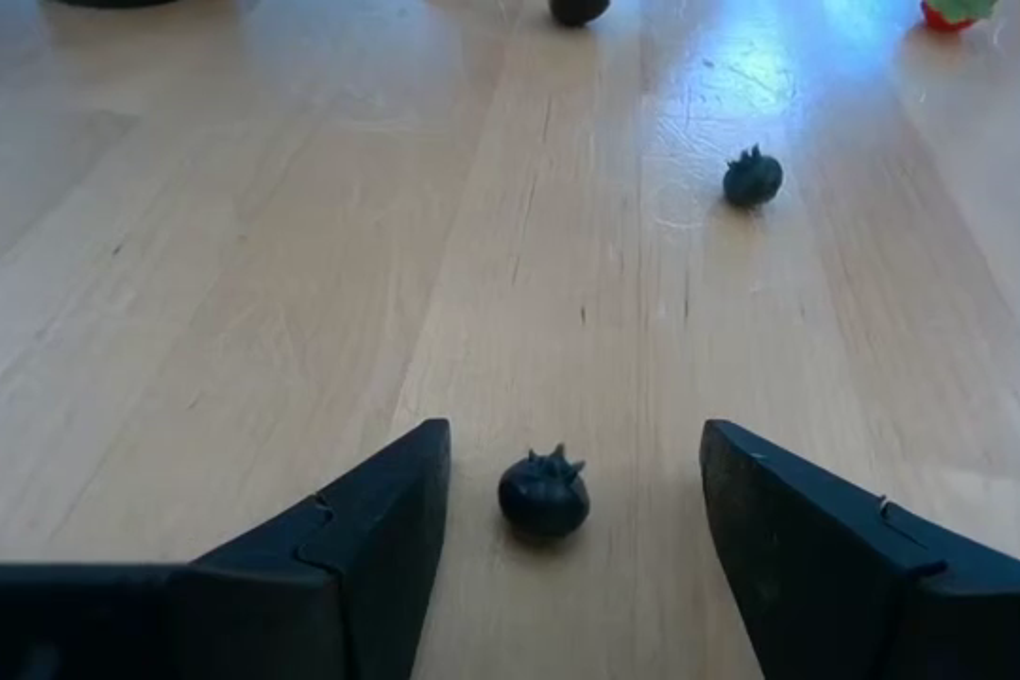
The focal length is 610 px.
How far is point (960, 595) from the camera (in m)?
0.05
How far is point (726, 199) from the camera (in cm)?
17.1
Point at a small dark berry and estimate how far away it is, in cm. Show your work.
Position in the image: (544, 495)
Edges: (499, 498), (587, 488)
Apparent size = √((587 − 499)² + (498 − 488)²) = 89 px
True size ≈ 1.5 cm
Distance from the camera = focal length × true size ÷ apparent size = 610 × 1.5 ÷ 89 = 10.3 cm
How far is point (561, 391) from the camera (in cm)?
12.2
